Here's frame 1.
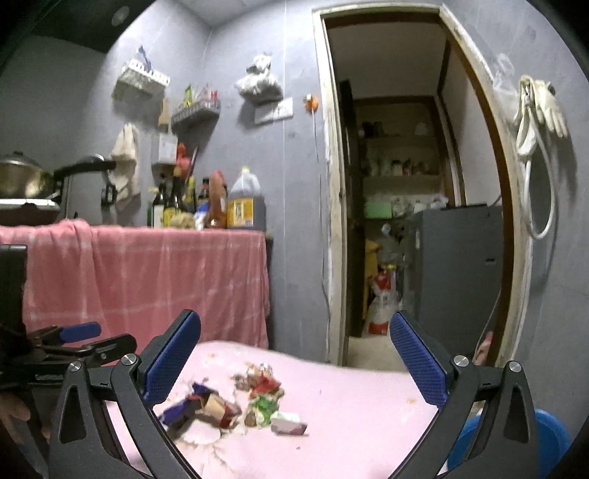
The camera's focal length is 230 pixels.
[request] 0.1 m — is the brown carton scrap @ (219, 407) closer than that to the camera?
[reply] no
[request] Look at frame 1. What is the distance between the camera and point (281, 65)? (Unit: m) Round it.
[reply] around 0.79 m
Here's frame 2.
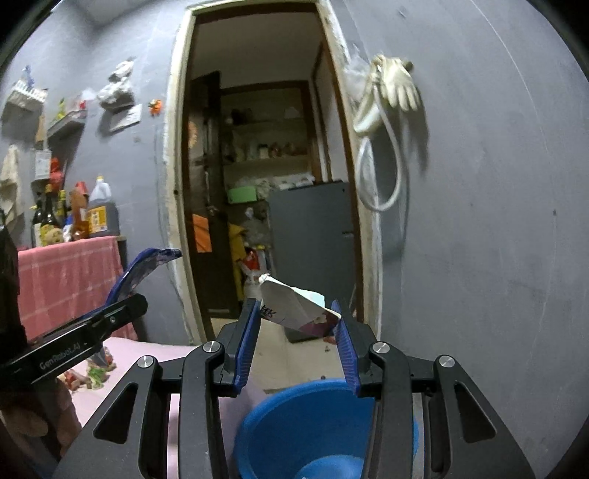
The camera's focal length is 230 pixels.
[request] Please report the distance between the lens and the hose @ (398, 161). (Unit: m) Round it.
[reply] around 0.64 m
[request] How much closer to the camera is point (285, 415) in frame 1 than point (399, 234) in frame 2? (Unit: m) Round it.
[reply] 0.56 m
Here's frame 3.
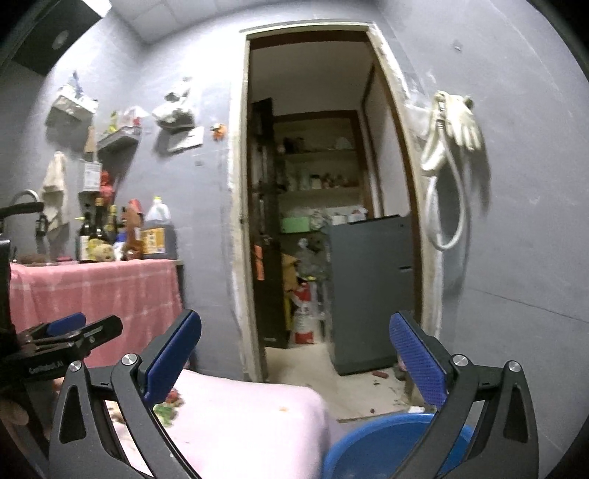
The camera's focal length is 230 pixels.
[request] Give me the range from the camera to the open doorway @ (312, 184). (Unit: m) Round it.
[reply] around 2.07 m
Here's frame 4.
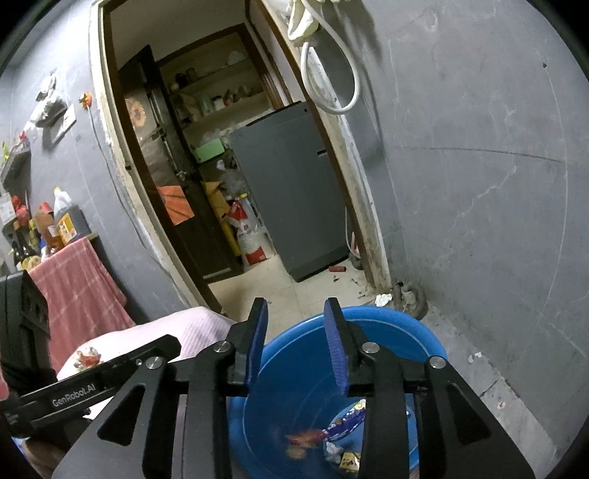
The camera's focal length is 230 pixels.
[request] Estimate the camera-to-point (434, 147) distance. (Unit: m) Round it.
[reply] around 0.42 m
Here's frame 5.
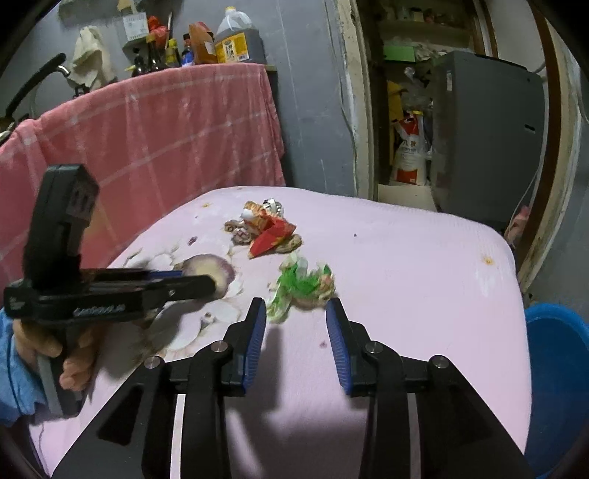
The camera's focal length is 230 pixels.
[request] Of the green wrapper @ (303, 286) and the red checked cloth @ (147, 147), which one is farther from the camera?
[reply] the red checked cloth
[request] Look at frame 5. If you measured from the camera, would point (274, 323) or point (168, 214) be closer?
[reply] point (274, 323)
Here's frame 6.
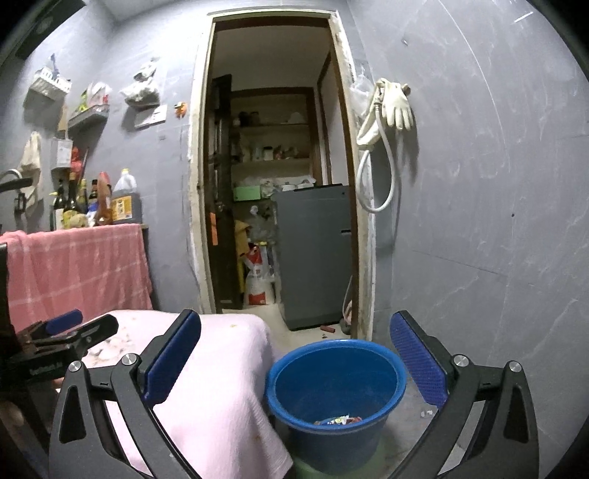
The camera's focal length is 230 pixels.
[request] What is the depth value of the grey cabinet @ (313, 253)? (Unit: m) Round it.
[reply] around 1.30 m
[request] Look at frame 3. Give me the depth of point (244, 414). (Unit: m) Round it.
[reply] around 0.28 m
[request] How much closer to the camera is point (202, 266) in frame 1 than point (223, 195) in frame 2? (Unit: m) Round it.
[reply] 1.10 m
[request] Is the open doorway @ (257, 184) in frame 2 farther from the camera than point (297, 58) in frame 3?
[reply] yes
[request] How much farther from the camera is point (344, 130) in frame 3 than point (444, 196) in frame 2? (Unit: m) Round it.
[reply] 1.51 m
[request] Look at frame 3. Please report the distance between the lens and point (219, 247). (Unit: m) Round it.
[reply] around 0.80 m
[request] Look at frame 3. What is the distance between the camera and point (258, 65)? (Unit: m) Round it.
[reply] around 1.28 m
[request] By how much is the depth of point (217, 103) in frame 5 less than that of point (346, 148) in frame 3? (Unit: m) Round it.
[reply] 1.60 m
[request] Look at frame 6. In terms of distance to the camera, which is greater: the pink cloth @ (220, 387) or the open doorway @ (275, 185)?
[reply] the open doorway
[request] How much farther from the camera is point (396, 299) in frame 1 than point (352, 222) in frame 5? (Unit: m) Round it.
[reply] 1.27 m
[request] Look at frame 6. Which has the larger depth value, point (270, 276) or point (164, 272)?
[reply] point (270, 276)
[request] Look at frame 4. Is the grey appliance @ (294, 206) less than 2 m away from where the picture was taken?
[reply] yes
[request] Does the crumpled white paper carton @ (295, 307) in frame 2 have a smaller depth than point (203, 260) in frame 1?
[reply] yes
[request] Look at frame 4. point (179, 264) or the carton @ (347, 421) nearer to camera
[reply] the carton @ (347, 421)
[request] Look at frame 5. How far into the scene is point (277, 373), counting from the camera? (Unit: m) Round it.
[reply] around 0.11 m
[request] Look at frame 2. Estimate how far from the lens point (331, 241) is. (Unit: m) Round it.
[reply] around 1.17 m
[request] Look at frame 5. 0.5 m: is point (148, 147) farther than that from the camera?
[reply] no
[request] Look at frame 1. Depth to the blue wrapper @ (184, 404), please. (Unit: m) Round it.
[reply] around 0.19 m
